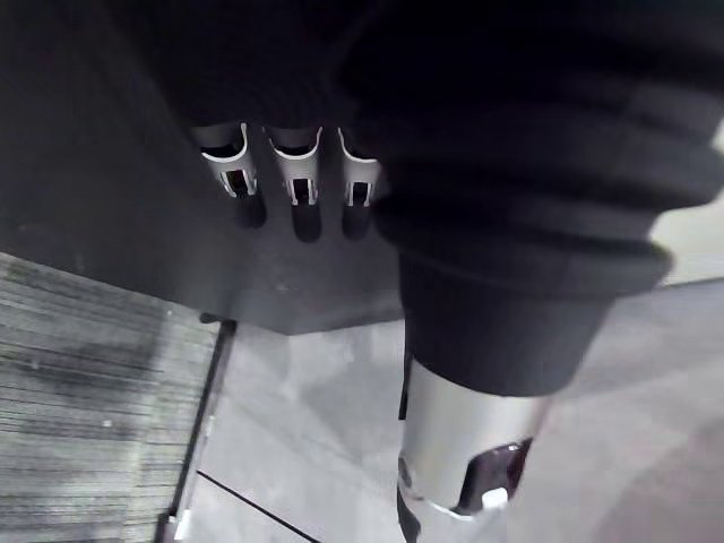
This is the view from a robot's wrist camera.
I need the actual distance from the point at (508,468) to the point at (203,72), not the on-screen one. Round it. Say it as you would aloud.
Four inches
Tell me how far into the scene the point at (427,309) sits, measured from the camera. Round it. Say it as you would aloud.
Three inches
Checking: how far is the point at (459,351) from my camera right now? Round it. Say it as you would aloud.
Three inches
Let me know the depth of the point at (508,468). Round it. Say it as you would aloud.
Three inches
